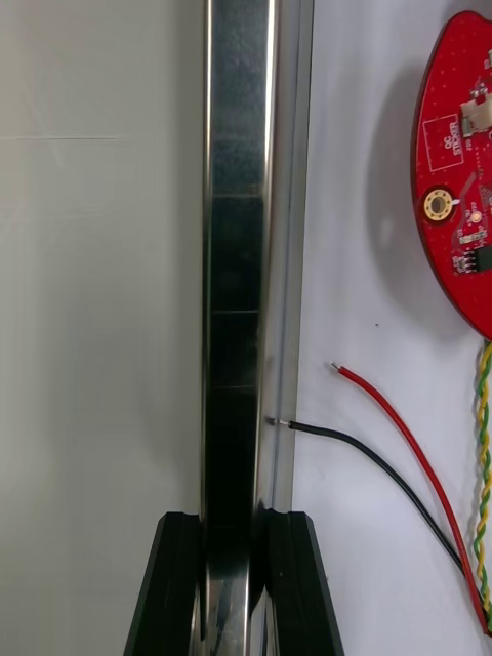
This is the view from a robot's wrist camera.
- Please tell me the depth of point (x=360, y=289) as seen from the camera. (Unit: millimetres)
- 99 mm
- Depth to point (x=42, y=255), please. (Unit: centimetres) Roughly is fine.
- 10 cm
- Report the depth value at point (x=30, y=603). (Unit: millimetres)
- 131 mm
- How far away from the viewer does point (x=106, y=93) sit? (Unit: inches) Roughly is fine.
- 4 in
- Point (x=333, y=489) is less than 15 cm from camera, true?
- Yes
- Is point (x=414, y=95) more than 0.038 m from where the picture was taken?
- Yes
